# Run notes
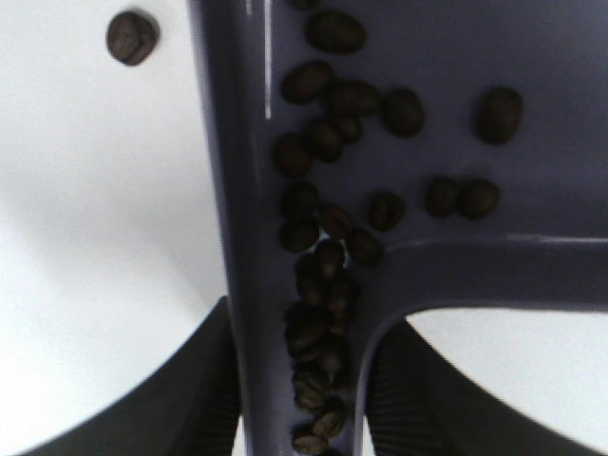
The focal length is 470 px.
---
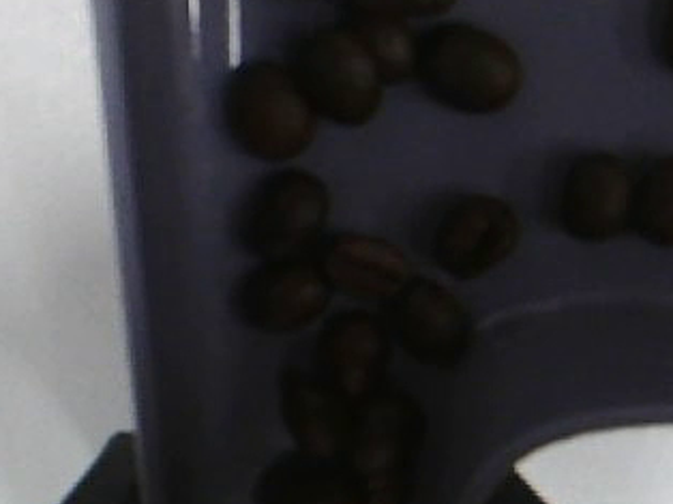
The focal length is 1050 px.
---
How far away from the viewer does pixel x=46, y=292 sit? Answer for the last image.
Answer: 12.6 centimetres
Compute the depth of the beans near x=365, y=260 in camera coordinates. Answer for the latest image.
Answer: 11.4 centimetres
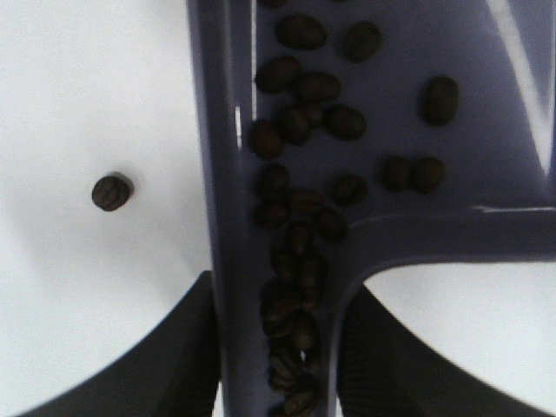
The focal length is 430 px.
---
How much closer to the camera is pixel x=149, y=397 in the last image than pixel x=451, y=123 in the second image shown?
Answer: 4.9 centimetres
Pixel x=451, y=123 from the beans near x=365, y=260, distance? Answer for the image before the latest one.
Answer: 1.7 centimetres
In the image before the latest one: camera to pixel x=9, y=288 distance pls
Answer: 12.6 centimetres
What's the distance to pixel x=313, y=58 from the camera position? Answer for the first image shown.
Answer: 9.6 centimetres
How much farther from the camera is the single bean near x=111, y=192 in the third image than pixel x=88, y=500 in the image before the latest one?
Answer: 2.1 centimetres
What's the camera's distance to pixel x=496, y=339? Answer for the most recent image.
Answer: 14.3 centimetres
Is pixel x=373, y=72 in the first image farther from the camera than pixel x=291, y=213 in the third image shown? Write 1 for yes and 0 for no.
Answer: 0
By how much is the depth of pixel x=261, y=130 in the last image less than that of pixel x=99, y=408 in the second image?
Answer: 2.3 centimetres
